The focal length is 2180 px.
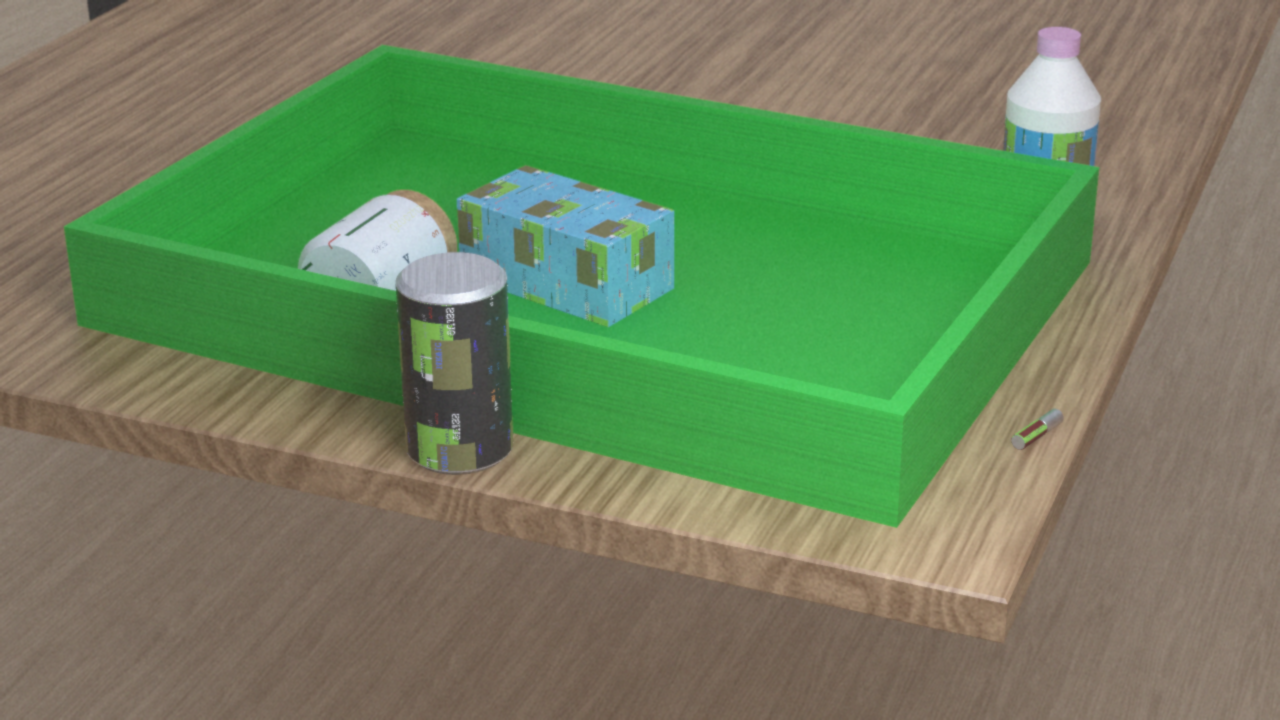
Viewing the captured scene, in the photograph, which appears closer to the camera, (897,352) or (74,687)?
(897,352)

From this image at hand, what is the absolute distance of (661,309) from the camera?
1516 millimetres

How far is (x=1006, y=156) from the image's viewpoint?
156.9cm

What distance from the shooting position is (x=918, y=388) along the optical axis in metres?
1.26

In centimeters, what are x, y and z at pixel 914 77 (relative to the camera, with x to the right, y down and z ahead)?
(24.2, -24.9, 192.4)

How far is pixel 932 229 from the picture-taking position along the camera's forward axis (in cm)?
161.7

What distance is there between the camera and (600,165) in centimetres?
172.5

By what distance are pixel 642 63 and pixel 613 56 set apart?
0.106ft

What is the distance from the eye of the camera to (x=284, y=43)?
2013 mm

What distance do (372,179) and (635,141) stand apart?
0.21 meters

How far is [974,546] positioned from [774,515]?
4.65 inches

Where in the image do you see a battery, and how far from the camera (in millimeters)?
[1037,429], 1352 millimeters

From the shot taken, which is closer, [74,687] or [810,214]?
[810,214]

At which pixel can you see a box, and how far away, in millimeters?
(571, 243), 1482 millimeters

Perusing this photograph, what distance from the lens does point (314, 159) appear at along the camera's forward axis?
1.71 m

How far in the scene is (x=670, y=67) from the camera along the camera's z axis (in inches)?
76.79

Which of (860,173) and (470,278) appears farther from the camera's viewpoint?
(860,173)

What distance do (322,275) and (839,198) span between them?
0.43 metres

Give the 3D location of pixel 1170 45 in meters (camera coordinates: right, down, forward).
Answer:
(0.485, -0.287, 1.993)
